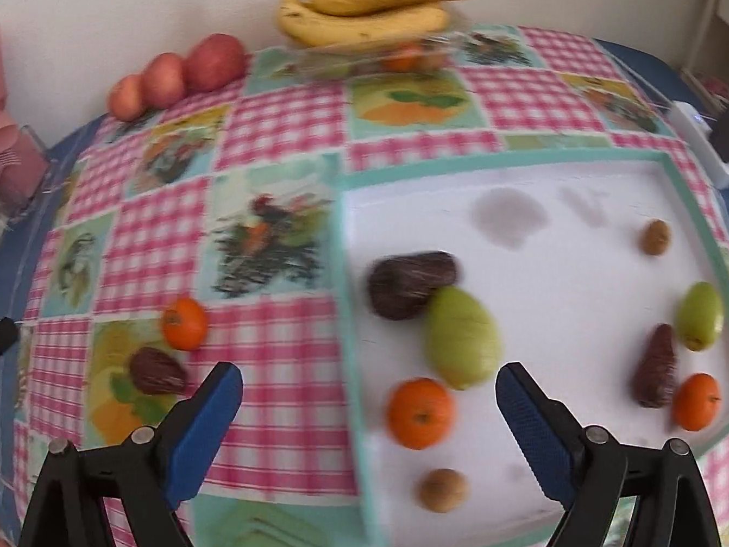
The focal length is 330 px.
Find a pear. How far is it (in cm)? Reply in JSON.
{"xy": [463, 337], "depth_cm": 14.7}
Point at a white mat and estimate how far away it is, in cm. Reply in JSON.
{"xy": [575, 247], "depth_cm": 19.3}
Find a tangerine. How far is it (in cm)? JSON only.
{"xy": [420, 413], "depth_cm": 14.1}
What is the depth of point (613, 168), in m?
0.207
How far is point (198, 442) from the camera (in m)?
0.073
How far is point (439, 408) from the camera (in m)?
0.142
